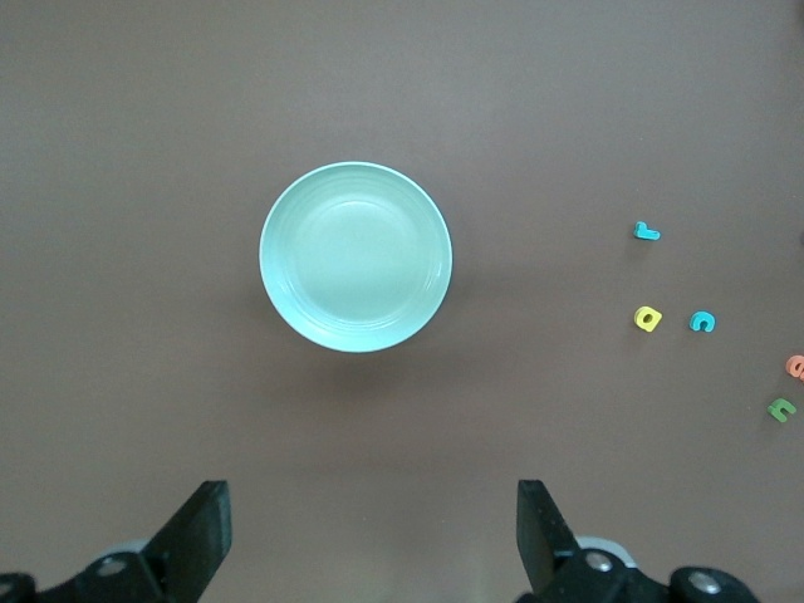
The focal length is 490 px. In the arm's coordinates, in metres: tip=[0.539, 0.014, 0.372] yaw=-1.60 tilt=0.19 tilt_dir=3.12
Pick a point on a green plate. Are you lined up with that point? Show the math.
Green plate: pixel (356, 250)
Going straight down, the gripper lands at: (395, 270)
Offset right in the image ≈ -0.041 m
Offset up in the image ≈ 0.023 m
Image right, in the arm's axes = (cos(yaw), sin(yaw)) = (cos(-1.60), sin(-1.60)) = (-0.029, -1.000)
Image up, in the arm's axes = (-sin(yaw), cos(yaw)) = (1.000, -0.029)
Move = offset right · image right + offset up · image up = -0.041 · (-0.029, -1.000) + 0.023 · (1.000, -0.029) = (0.024, 0.040) m
New position = tip + move = (0.539, 0.014) + (0.024, 0.040) = (0.563, 0.054) m
Distance to move = √(0.024² + 0.040²) = 0.047 m
Lined up (within 0.02 m)? 0.047 ≥ 0.02, so no
